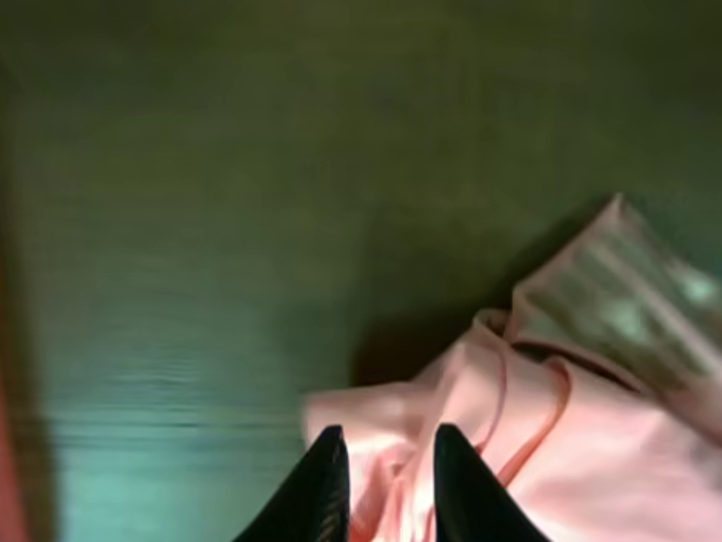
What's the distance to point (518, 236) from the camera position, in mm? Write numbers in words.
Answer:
one hundred ninety-two millimetres
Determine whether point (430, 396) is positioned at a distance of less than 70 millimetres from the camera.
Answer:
no
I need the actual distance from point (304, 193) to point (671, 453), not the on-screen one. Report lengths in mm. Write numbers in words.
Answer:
one hundred sixty-two millimetres
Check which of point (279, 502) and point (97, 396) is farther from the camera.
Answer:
point (97, 396)
